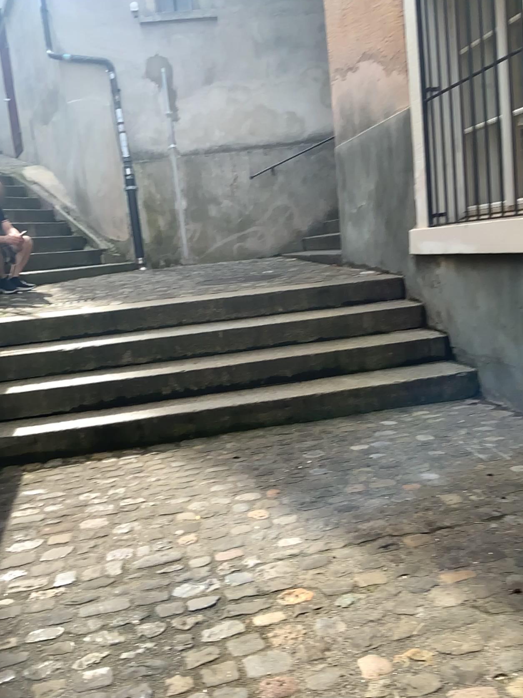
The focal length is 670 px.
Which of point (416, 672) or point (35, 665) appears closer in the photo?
point (416, 672)

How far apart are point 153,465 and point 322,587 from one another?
1.32 metres

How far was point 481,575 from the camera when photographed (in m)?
1.80

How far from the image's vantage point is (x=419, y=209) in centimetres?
402

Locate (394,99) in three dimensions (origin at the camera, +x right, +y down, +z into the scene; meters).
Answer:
(0.83, -1.55, 4.16)

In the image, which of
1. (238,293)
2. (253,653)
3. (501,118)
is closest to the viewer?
(253,653)

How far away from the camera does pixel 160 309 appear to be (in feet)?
13.9

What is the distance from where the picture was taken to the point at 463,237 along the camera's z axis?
3321 mm

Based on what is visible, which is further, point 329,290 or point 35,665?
point 329,290

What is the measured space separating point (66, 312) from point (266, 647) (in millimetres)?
3124

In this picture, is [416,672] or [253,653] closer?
[416,672]

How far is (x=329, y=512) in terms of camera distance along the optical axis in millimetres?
2320

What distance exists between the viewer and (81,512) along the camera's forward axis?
2513 millimetres

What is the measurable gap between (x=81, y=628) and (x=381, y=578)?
31.8 inches

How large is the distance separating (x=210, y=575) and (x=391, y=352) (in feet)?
7.27

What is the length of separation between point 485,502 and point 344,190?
3.07 meters

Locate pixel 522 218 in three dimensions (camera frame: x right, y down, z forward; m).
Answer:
(1.13, -0.57, 2.91)

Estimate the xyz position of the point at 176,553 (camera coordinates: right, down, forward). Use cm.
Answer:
(-27, 65, 212)

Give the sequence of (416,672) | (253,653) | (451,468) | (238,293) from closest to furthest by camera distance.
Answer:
1. (416,672)
2. (253,653)
3. (451,468)
4. (238,293)

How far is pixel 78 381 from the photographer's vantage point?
3.64 metres

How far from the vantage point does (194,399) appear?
3513mm

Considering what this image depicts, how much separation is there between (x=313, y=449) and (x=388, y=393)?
84 centimetres

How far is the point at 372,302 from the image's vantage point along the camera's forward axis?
4283mm
